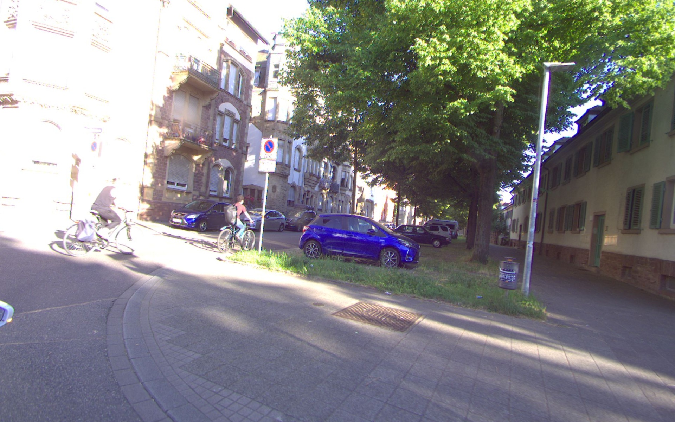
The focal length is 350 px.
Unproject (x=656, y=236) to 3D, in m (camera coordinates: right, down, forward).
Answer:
(9.54, 0.45, 10.42)

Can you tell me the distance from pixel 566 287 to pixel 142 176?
19.2 metres

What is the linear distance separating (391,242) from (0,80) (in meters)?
16.8

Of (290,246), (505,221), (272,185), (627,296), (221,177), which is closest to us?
(627,296)

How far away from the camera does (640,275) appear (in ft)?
36.2

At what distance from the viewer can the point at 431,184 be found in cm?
2879

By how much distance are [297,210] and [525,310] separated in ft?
79.0

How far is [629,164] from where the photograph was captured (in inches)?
500

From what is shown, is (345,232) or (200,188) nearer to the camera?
(345,232)

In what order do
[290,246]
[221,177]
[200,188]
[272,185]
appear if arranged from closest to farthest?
[290,246] → [200,188] → [221,177] → [272,185]

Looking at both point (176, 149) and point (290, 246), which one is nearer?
point (290, 246)

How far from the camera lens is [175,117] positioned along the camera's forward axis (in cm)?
1982

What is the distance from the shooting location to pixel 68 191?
49.0ft

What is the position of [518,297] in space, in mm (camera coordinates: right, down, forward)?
(3526, 1461, 6834)

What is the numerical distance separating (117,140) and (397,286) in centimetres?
1631

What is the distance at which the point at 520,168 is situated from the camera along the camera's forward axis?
592 inches

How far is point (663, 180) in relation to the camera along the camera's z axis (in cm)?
1036

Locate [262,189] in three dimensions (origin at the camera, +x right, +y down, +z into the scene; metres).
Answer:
(-6.97, -2.73, 31.77)

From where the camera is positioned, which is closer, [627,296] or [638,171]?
[627,296]

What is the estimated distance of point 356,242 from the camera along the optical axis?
10621mm

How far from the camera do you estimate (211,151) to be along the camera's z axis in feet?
69.2

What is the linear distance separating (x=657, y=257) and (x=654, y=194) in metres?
1.92

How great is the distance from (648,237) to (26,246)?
55.6 feet
